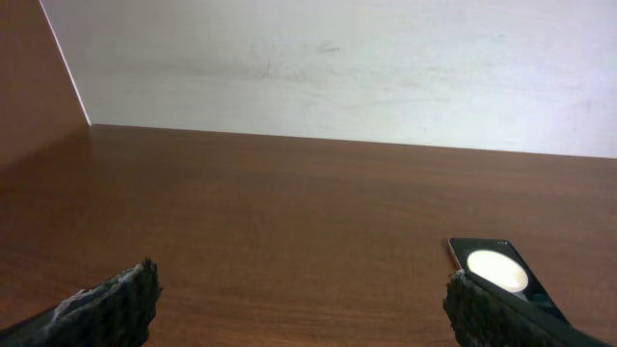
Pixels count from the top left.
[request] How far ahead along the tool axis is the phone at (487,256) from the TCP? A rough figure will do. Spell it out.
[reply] nineteen centimetres
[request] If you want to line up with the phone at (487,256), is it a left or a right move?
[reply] right
